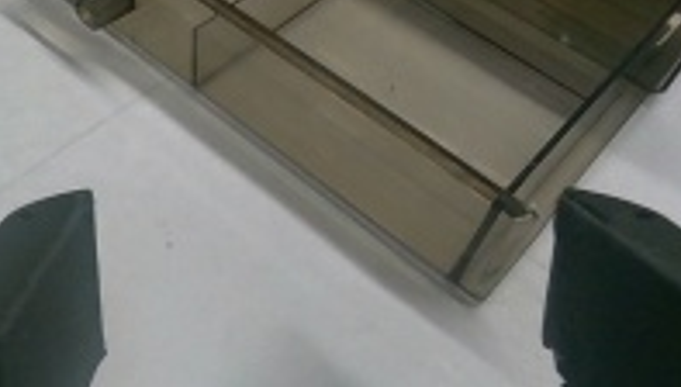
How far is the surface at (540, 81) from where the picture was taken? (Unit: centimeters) 19.5 centimeters
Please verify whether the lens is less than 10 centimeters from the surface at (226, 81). Nope
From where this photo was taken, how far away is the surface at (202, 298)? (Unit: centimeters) 14.3 centimeters
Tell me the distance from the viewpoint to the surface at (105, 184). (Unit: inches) 6.1 inches
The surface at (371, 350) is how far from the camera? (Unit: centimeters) 14.3 centimeters
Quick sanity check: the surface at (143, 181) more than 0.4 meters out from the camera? Nope
